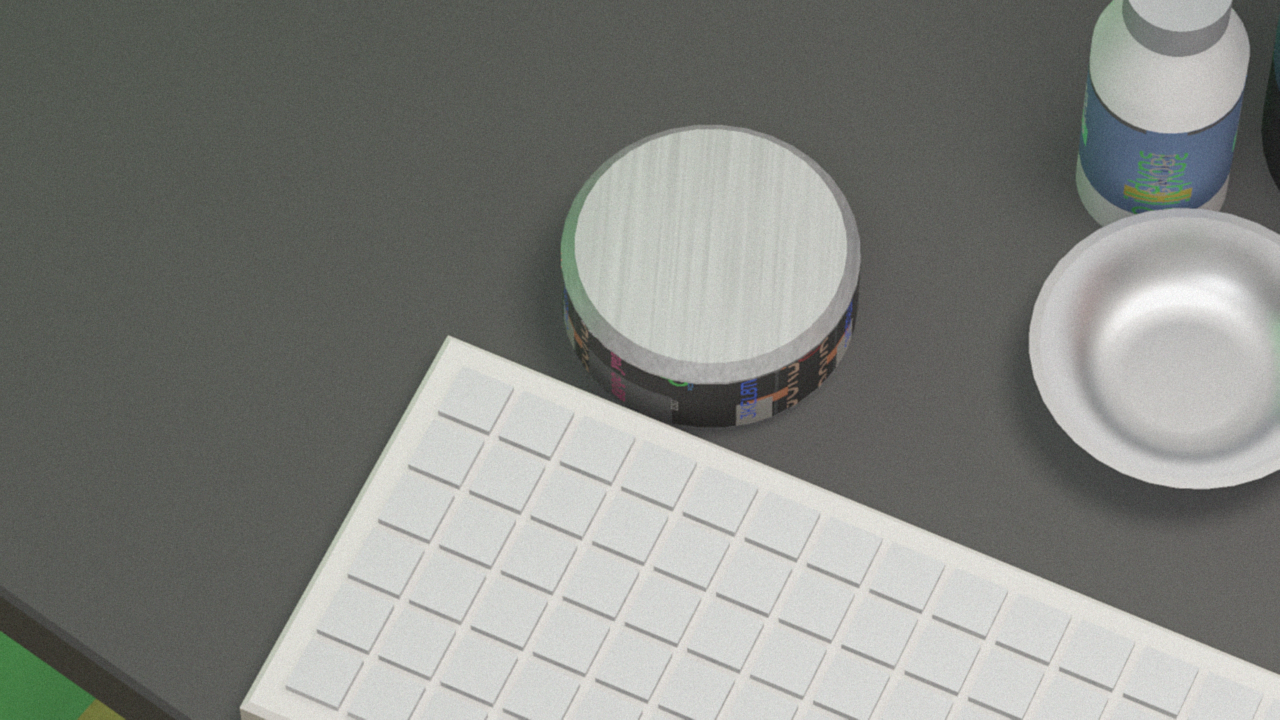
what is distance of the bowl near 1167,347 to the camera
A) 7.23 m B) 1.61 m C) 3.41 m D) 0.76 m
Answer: B
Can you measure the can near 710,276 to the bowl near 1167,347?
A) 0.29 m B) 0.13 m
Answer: B
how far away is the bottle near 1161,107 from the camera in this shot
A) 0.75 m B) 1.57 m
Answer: B
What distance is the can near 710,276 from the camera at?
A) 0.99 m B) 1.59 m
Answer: B
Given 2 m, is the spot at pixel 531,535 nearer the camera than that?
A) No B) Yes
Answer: B
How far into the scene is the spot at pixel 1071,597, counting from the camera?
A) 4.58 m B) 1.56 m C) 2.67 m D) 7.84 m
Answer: B
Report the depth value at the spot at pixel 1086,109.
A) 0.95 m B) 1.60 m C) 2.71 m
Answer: B
